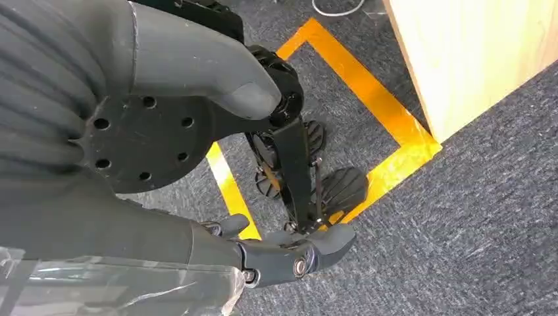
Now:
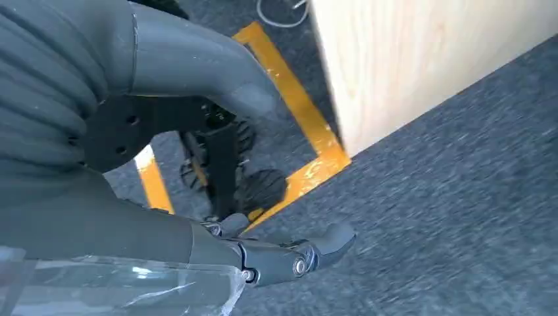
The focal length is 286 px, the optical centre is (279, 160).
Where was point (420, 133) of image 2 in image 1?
[535, 100]
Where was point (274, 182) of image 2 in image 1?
[353, 180]
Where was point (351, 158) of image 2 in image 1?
[442, 144]
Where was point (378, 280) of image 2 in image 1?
[500, 289]
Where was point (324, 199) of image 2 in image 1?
[413, 194]
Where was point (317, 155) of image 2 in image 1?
[399, 146]
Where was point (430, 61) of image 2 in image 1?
out of view
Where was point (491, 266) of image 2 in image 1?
out of view
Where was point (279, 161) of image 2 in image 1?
[356, 157]
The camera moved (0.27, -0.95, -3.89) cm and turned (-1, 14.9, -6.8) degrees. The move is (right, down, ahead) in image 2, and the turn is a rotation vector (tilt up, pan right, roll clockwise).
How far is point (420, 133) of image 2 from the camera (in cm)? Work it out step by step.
Same point in image 1: (535, 100)
Lens distortion: small
Corrected for the turn = (535, 100) rotated by (1, -14.9, 6.8) degrees = (429, 127)
Disparity in x = 429 - 420 = 9 px, too small to triangulate
Depth by eye ≈ 63.8 cm
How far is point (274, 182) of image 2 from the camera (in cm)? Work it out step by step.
Same point in image 1: (353, 180)
Lens distortion: small
Corrected for the turn = (353, 180) rotated by (1, -14.9, 6.8) degrees = (275, 178)
Disparity in y = 178 - 182 = -4 px, too small to triangulate
Depth by eye ≈ 67.5 cm
